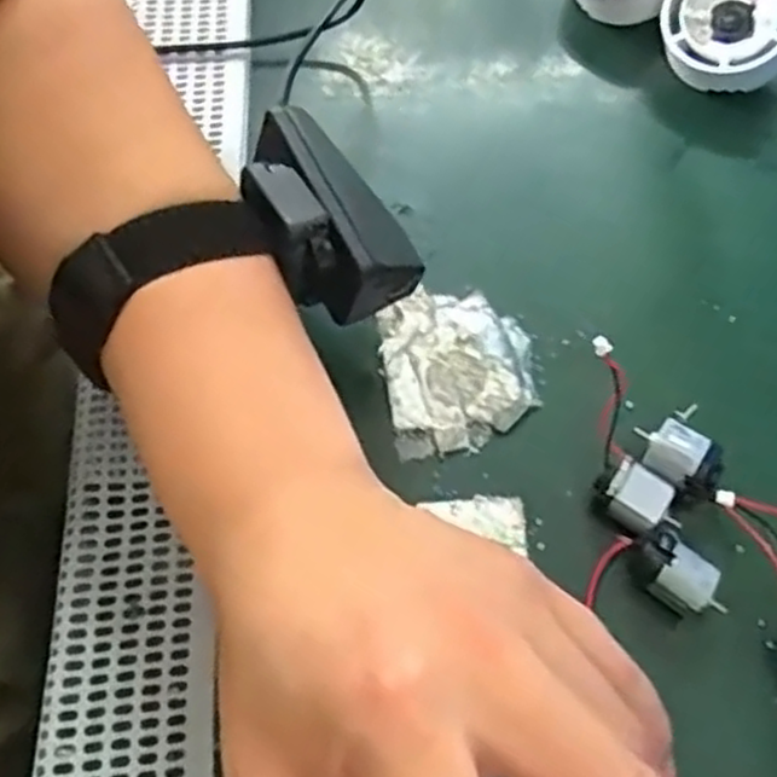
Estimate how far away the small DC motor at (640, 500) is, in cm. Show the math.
Endpoints: (610, 479), (665, 517)
Real size ~ 2.2 cm
Size in the image = sqrt((665 - 610)**2 + (517 - 479)**2) = 67 px
Focal length ~ 870 px
Depth = focal length * real size / size in the image = 870 * 2.2 / 67 = 28.6 cm
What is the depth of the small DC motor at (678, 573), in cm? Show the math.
Endpoints: (641, 541), (711, 606)
Real size ~ 3.0 cm
Size in the image = sqrt((711 - 641)**2 + (606 - 541)**2) = 96 px
Depth = focal length * real size / size in the image = 870 * 3.0 / 96 = 27.2 cm
